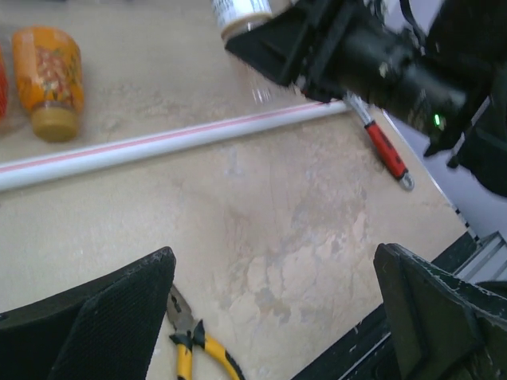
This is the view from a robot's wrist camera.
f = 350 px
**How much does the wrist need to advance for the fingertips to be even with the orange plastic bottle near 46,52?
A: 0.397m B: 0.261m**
B

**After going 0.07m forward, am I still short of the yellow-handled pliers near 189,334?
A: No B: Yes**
A

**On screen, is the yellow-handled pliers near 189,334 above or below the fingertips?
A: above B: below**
B

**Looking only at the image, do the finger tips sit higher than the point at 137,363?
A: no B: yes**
B

